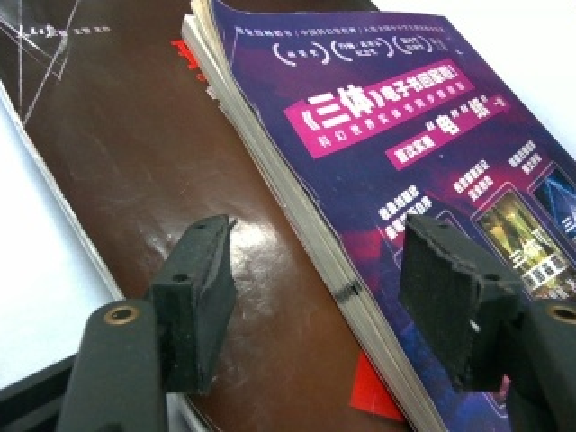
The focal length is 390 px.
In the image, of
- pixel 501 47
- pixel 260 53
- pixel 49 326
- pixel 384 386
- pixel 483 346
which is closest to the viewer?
pixel 483 346

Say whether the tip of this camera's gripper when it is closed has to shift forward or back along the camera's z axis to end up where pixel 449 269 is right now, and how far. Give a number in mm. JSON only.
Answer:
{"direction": "back", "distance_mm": 35}

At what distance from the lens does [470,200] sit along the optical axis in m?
0.171

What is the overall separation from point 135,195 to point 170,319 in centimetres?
6.5

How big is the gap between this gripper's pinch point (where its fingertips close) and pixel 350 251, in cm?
1.6

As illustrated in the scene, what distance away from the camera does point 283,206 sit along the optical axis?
14.0 centimetres

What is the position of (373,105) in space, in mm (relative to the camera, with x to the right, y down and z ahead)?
(38, -50, 176)

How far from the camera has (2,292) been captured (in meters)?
0.101

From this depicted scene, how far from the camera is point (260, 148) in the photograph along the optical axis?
0.144 meters

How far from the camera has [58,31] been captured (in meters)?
0.142

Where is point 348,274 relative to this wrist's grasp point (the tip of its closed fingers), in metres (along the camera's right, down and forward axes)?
(0.010, 0.011, 0.009)

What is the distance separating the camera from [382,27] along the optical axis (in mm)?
213

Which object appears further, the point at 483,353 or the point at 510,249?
the point at 510,249

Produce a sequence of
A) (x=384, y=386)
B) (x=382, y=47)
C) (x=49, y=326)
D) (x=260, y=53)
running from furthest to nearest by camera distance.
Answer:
(x=382, y=47) → (x=260, y=53) → (x=384, y=386) → (x=49, y=326)

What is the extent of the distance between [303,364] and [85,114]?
10.8 cm

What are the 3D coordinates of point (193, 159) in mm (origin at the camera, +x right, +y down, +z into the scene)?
(-33, -20, 138)

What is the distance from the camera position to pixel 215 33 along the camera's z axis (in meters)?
0.149

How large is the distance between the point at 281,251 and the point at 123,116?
2.85 inches

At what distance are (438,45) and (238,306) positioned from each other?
0.198 m

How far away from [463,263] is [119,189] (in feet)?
0.327

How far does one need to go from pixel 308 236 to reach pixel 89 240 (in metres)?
0.068

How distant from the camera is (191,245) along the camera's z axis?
8.2cm

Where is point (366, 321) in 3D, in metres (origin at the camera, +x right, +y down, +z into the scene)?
(0.024, 0.033, 0.122)

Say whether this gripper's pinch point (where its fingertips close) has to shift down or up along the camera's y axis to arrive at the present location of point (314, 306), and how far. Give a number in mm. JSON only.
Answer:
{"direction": "down", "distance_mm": 22}

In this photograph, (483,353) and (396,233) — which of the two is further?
(396,233)

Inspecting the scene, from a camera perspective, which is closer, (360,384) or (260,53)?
(360,384)

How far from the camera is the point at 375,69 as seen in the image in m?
0.191
